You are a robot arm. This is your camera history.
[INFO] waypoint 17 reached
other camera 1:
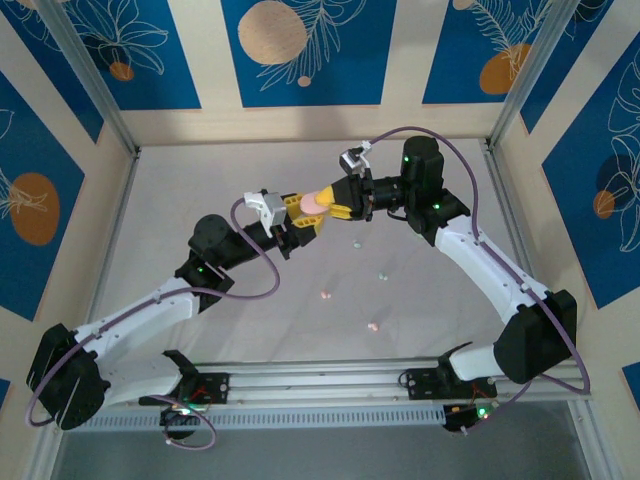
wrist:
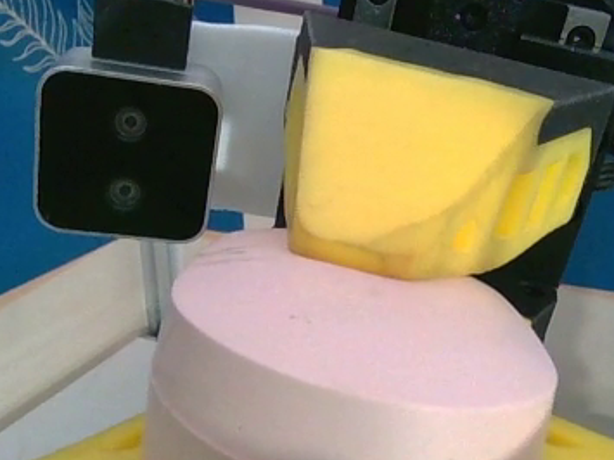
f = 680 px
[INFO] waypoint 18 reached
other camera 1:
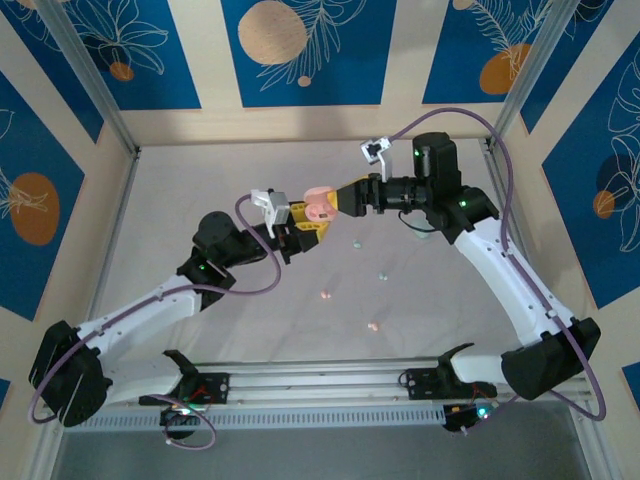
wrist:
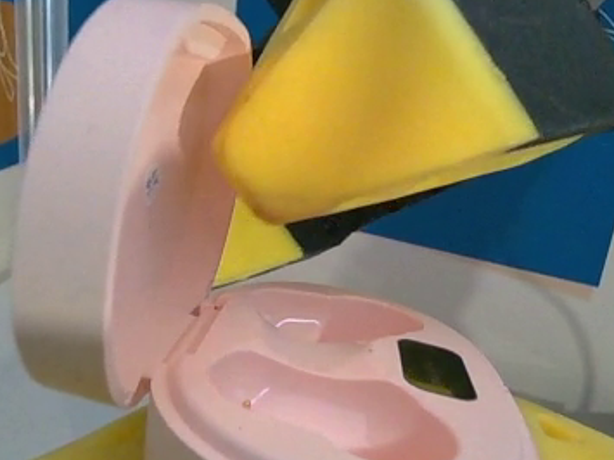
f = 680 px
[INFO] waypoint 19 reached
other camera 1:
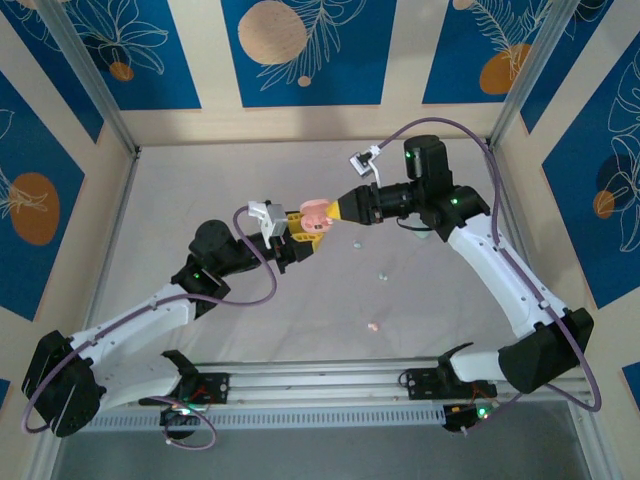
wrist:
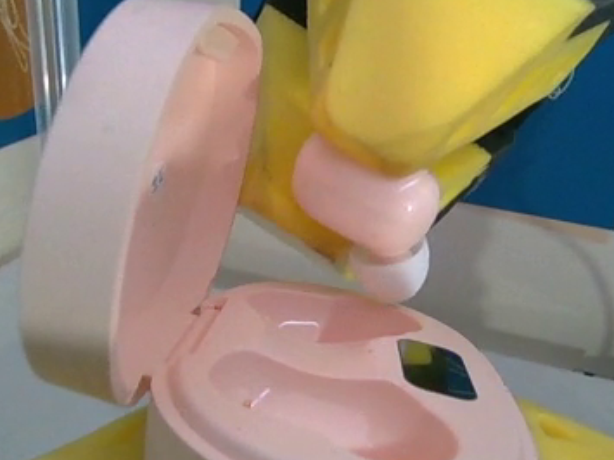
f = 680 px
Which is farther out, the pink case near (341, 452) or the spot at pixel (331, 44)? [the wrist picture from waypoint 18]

spot at pixel (331, 44)

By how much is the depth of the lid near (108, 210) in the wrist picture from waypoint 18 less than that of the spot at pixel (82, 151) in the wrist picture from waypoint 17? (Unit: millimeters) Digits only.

95

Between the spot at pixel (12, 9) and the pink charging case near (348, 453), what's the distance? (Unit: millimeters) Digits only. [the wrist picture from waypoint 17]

719

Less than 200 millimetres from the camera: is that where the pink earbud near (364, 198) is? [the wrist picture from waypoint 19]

Yes

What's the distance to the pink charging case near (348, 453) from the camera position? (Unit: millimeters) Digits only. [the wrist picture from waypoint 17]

58

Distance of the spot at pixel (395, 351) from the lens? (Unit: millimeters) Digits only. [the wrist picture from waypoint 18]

81

